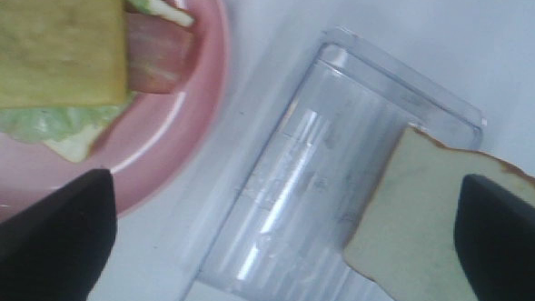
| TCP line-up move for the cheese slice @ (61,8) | Left by 0.121 m and up by 0.023 m. |
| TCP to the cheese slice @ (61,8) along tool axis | 0.148 m. |
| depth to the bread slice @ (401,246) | 0.285 m. |
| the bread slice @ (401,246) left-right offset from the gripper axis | Right by 0.071 m. |
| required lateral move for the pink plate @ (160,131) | Left. |
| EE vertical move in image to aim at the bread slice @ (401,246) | Down. |
